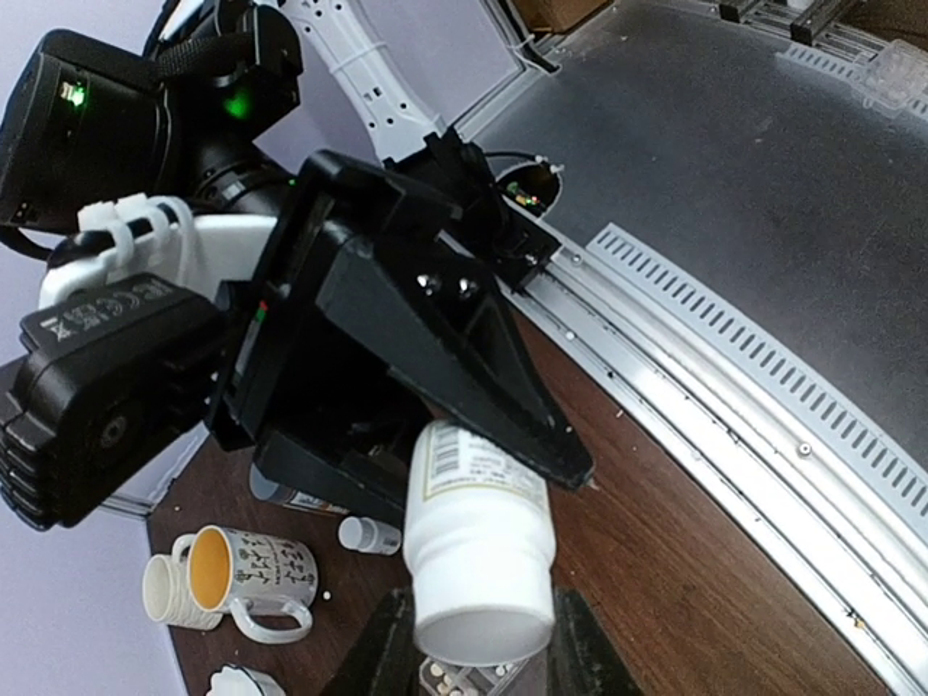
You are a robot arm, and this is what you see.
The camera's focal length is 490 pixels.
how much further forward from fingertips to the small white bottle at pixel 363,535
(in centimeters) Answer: 24.1
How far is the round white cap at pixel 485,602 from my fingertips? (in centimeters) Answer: 1.7
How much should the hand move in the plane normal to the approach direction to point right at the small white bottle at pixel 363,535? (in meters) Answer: left 0.104, down 0.218
